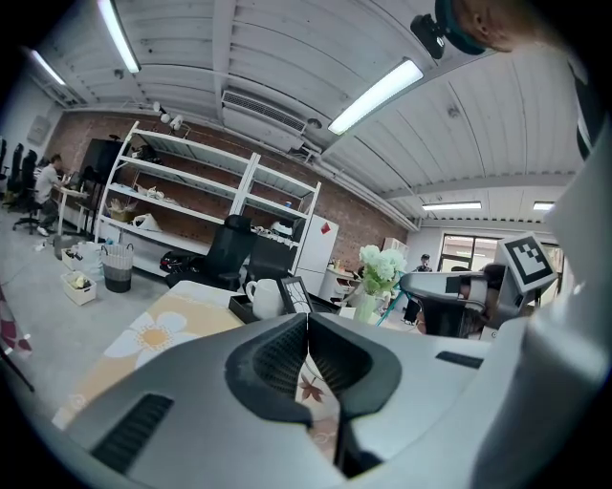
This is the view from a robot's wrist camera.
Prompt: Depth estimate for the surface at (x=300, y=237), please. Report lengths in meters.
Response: 2.032 meters, roughly.

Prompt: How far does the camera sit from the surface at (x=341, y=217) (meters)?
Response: It's 3.028 meters away.

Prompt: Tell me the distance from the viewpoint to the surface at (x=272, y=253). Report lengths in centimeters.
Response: Its depth is about 159.3 centimeters.

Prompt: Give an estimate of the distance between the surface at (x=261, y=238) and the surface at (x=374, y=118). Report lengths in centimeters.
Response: roughly 194.7 centimeters

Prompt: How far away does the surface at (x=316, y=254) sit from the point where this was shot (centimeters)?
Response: 216.4 centimeters.

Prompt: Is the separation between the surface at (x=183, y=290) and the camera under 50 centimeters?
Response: Yes

